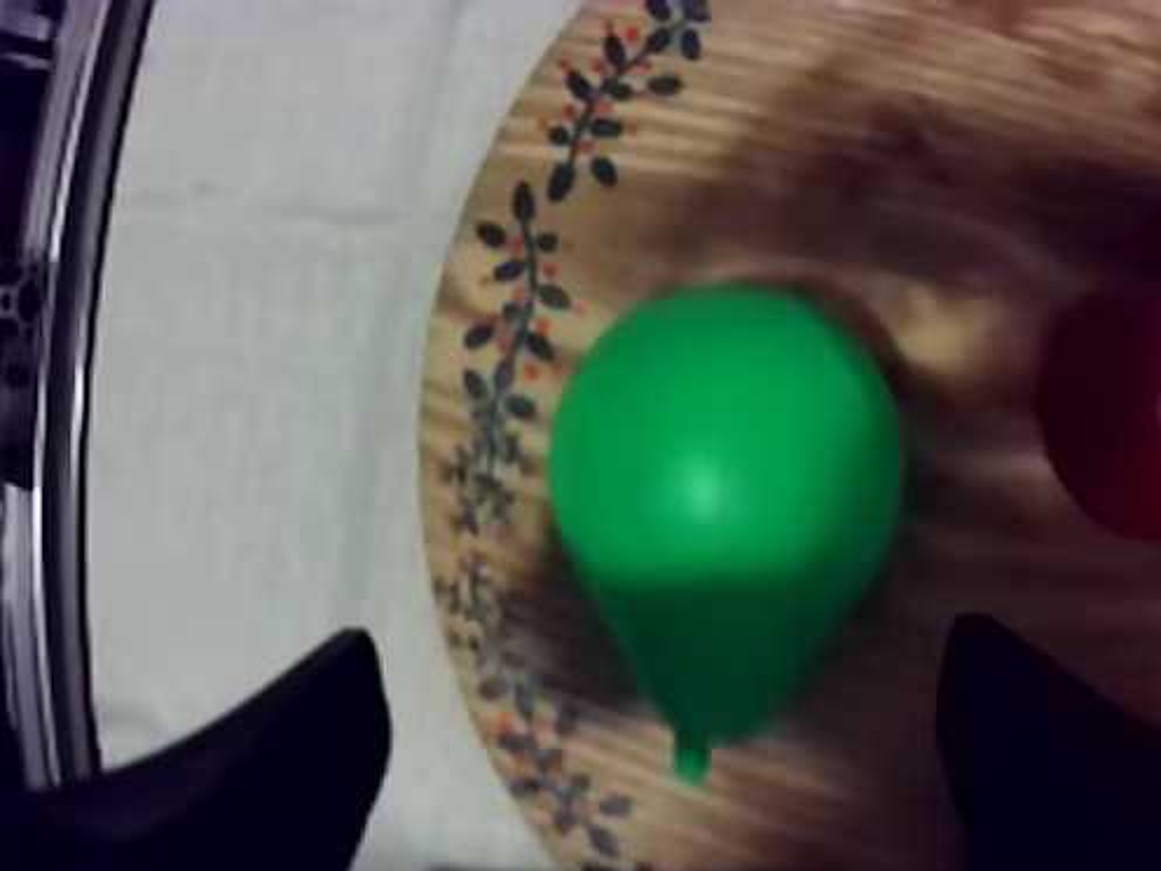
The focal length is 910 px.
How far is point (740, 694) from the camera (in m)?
0.148
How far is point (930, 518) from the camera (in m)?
0.182
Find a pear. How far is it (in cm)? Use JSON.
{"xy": [726, 492], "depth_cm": 13.5}
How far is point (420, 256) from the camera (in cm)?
20.5
